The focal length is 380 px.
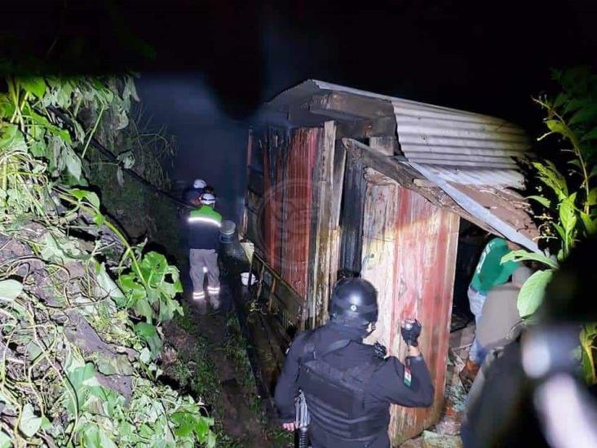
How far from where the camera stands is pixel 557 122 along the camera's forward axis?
203 cm

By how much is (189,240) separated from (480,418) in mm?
6323

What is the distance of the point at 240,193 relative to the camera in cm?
1180

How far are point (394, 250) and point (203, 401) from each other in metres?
3.12

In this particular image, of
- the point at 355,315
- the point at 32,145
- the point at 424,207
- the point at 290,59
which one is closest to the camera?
the point at 32,145

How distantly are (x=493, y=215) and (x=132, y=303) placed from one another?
7.85 feet

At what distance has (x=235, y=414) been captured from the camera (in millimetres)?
5020

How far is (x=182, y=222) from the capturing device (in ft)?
33.0

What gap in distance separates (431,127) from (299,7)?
29.4ft

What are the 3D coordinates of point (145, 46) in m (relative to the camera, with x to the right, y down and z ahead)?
(-1.30, -1.51, 3.27)

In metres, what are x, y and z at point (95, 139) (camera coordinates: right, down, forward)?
(-2.97, -1.24, 5.60)

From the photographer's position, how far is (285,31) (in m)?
10.9

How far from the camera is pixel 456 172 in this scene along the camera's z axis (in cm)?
309

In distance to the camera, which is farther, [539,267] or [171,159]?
[171,159]

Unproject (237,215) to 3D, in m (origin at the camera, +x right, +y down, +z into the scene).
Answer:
(-1.80, -0.27, 11.34)

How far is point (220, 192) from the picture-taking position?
13633 mm

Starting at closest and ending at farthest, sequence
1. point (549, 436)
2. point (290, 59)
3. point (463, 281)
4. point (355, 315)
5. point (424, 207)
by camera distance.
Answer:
point (549, 436)
point (355, 315)
point (424, 207)
point (463, 281)
point (290, 59)

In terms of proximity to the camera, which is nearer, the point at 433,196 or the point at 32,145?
the point at 32,145

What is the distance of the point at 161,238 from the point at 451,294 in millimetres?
7088

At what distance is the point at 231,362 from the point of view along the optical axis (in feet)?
19.8

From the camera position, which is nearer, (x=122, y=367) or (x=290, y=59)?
(x=122, y=367)

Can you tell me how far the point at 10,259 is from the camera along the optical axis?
1.92 meters

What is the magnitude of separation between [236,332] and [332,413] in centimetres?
412
